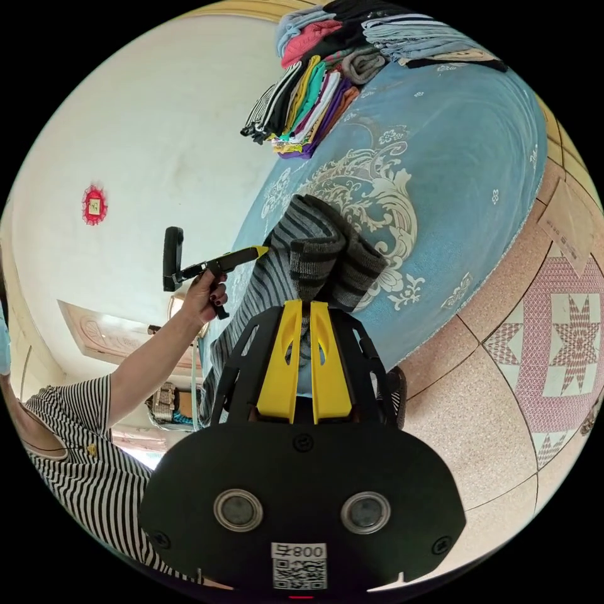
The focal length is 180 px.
I want to know how far the surface at <227, 175> is from the camera.
A) 0.896m
B) 0.370m
C) 0.576m
Answer:
A
Estimate how far from the lens the surface at <397, 178> is.
A) 0.227m
B) 0.393m
Answer:
A
Which has the larger depth value, the surface at <275, 458> or the surface at <242, 274>?
A) the surface at <242, 274>
B) the surface at <275, 458>
Answer:
A
depth check: the surface at <238, 186> vs the surface at <354, 226>, which is farther
A) the surface at <354, 226>
B) the surface at <238, 186>
Answer:
B
How far away does the surface at <426, 188> sit from the point where this was shot?
A) 0.029m
B) 0.054m
C) 0.102m
D) 0.192m
Answer:
D
From the surface at <275, 458>, how far is the surface at <397, 178>?
A) 0.664m
B) 1.210m
C) 0.365m
Answer:
C
Compute the norm of the vector from the surface at <426, 188> to the surface at <354, 226>.
A) 0.145m
B) 0.086m
Answer:
A
